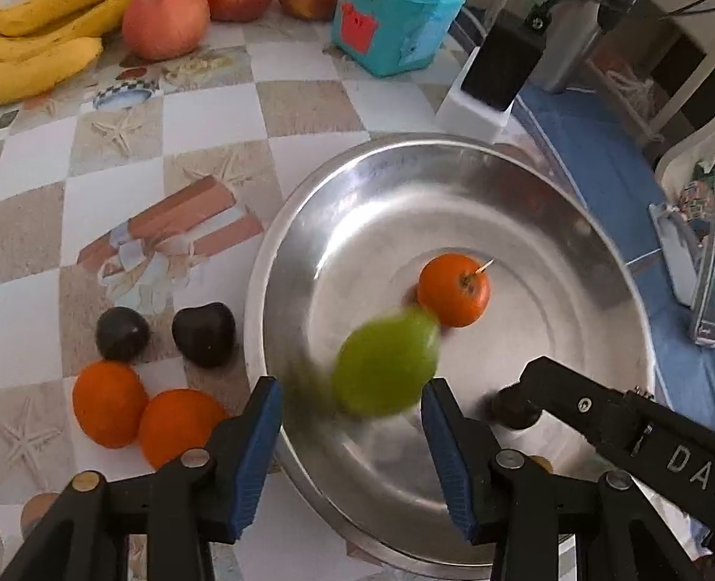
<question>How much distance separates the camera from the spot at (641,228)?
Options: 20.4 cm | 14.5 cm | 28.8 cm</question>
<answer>28.8 cm</answer>
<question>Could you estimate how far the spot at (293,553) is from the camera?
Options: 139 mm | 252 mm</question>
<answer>139 mm</answer>
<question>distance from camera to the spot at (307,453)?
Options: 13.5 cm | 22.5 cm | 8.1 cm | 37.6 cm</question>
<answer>13.5 cm</answer>
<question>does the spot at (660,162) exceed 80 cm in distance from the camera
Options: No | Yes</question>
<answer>No</answer>
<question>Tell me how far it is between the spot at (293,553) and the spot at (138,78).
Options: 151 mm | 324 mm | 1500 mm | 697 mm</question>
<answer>324 mm</answer>
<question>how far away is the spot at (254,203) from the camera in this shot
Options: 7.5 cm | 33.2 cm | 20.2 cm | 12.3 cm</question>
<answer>20.2 cm</answer>
